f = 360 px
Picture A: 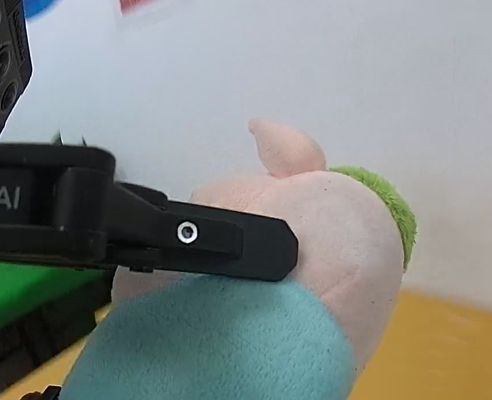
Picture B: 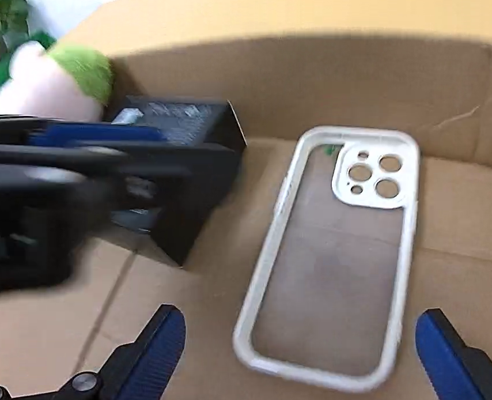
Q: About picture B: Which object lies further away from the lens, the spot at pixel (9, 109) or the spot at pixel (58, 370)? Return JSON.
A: {"answer": "spot at pixel (9, 109)"}
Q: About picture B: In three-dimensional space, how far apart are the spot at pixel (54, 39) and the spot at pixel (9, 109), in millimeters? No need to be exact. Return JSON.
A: {"answer_mm": 988}
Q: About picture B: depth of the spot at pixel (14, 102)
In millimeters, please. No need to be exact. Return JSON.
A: {"answer_mm": 217}
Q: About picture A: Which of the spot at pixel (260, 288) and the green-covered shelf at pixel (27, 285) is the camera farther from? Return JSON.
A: {"answer": "green-covered shelf at pixel (27, 285)"}
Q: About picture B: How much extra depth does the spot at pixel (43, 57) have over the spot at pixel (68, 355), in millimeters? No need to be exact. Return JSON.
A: {"answer_mm": 45}
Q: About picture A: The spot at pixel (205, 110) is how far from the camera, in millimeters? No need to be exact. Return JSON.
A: {"answer_mm": 933}
